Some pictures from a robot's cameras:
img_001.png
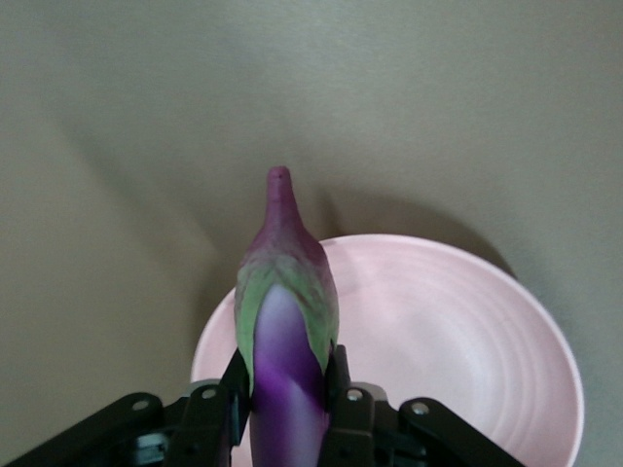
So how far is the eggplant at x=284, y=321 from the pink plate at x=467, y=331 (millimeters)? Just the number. 119
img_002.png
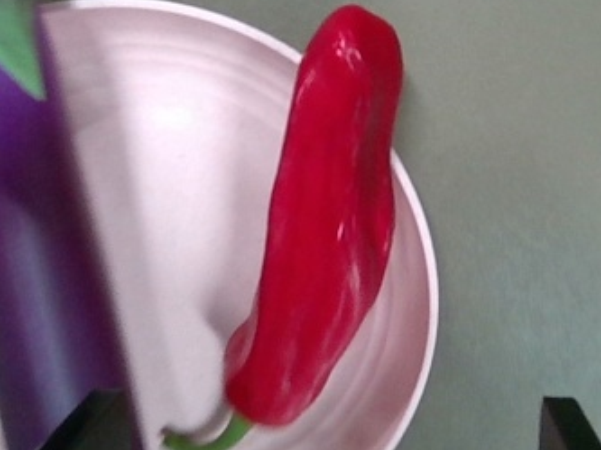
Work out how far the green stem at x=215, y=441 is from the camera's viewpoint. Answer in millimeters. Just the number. 268
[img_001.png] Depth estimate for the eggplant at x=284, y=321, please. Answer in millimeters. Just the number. 121
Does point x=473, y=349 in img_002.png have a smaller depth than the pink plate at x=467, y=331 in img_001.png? No.
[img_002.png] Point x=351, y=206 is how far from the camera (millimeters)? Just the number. 194
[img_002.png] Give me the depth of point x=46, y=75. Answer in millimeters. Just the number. 195
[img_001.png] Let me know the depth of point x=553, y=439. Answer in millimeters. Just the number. 191
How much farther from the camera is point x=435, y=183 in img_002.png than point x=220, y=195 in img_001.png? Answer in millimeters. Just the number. 46
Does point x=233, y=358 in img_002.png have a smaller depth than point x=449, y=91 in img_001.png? No.
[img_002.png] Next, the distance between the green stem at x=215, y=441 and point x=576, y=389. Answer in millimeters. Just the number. 139
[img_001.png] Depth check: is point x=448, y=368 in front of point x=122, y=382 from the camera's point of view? Yes.
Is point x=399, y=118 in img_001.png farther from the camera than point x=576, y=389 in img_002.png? No.
